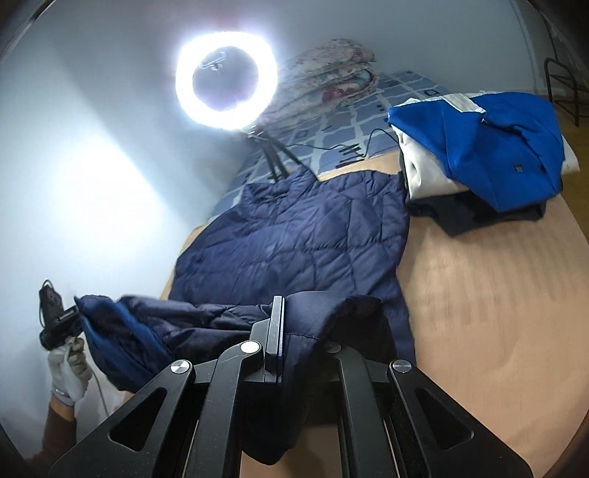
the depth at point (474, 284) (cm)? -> Estimated at 19.4 cm.
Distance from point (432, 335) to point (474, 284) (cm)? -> That's roughly 8.1 cm.
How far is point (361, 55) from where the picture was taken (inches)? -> Approximately 25.2 in.
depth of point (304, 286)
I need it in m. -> 0.307 m.
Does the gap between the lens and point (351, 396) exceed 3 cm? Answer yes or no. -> yes
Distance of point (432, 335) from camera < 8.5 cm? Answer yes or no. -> no
